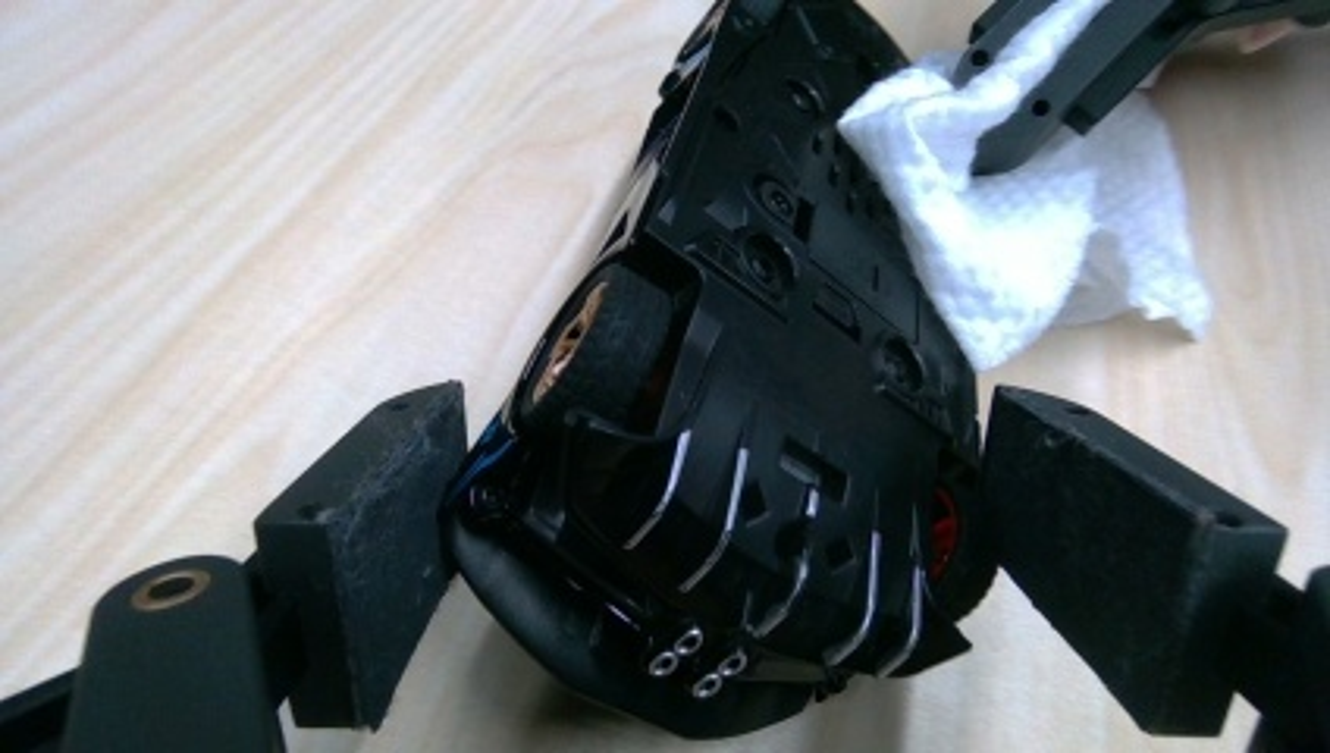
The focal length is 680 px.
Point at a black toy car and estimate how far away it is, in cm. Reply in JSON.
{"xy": [723, 553], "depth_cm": 6.8}
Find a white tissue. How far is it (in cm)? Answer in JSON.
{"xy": [1049, 243], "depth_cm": 12.0}
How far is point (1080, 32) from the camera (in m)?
0.120
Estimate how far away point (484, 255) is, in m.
0.152
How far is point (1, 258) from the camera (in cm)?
14.1
